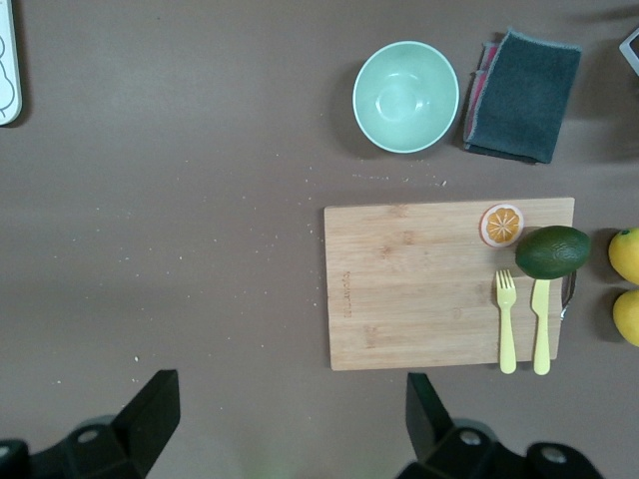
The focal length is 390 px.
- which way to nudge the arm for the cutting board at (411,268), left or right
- Right
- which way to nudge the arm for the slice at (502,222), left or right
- Right
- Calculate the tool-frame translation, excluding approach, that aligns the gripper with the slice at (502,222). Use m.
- Right by 0.250m, up by 0.045m
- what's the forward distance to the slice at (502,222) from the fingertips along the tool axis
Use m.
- 0.343m
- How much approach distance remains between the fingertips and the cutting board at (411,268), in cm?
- 35.5cm
